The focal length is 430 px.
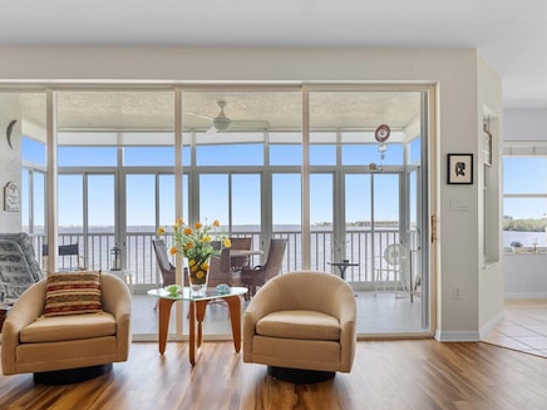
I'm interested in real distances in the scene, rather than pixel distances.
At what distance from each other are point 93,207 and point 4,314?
1.37m

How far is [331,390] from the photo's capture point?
2864 millimetres

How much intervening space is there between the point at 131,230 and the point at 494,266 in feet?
12.9

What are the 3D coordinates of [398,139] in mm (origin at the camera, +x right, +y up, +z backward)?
(1270, 657, -4358)

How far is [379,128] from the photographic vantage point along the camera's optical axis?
14.3ft

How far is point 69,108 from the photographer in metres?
4.37

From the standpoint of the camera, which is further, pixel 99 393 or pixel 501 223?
pixel 501 223

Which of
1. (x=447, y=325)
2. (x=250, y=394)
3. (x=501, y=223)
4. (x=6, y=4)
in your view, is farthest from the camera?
(x=501, y=223)

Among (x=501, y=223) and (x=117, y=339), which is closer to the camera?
(x=117, y=339)

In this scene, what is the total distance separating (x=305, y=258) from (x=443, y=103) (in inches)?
80.4

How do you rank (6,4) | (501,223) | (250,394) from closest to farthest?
(250,394), (6,4), (501,223)

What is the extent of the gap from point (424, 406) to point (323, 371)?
0.76m

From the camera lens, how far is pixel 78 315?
11.0ft

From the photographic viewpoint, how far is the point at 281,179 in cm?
434

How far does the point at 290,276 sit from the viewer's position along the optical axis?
360 centimetres

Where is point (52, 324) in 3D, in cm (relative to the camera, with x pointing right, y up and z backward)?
(-161, -87, -306)

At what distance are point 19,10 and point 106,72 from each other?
0.86m

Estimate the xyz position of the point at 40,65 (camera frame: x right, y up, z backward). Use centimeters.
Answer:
(-222, 132, -415)

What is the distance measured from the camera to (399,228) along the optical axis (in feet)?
14.4

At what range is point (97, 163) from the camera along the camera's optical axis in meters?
4.36

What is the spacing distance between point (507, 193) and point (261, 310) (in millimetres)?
4821

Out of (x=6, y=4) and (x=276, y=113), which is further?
(x=276, y=113)

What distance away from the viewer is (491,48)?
417 centimetres
